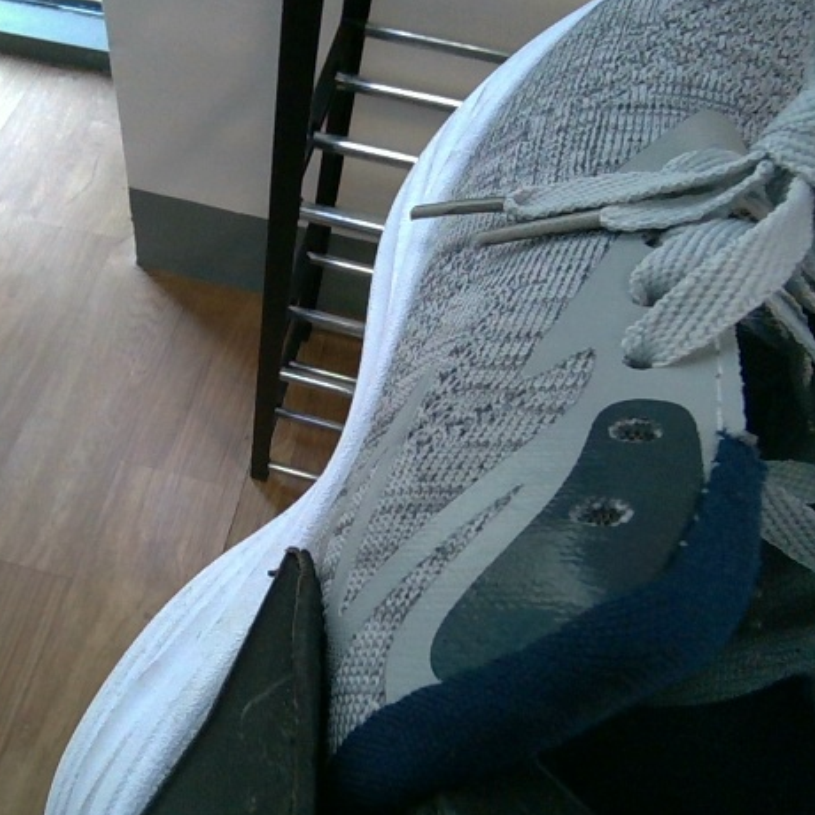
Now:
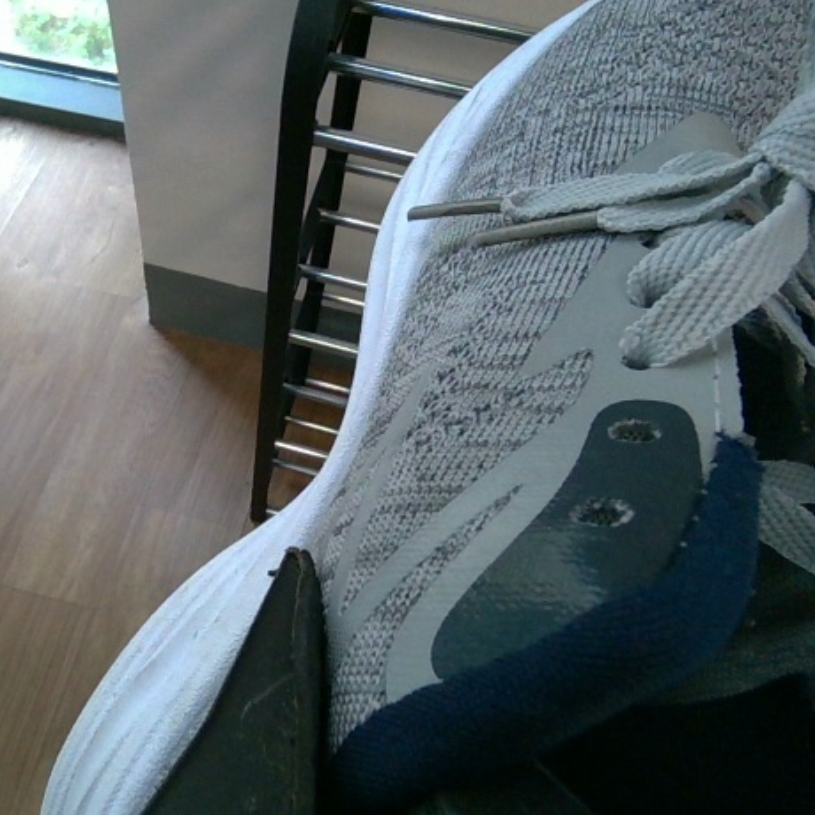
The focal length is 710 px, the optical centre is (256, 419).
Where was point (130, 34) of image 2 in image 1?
out of view
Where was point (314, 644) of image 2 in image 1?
on the gripper
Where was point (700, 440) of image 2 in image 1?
on the gripper
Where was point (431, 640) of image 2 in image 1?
on the gripper
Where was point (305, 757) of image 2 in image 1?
on the gripper
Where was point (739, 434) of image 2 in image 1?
on the gripper
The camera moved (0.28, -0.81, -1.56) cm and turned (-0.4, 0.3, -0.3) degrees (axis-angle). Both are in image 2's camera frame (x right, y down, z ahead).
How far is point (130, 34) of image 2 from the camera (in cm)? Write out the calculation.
In image 1: out of view, so can't triangulate
Depth by eye ≈ 52.3 cm
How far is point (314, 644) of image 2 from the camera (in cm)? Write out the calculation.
In image 1: it moves with the camera, so can't triangulate
Depth by eye ≈ 7.7 cm
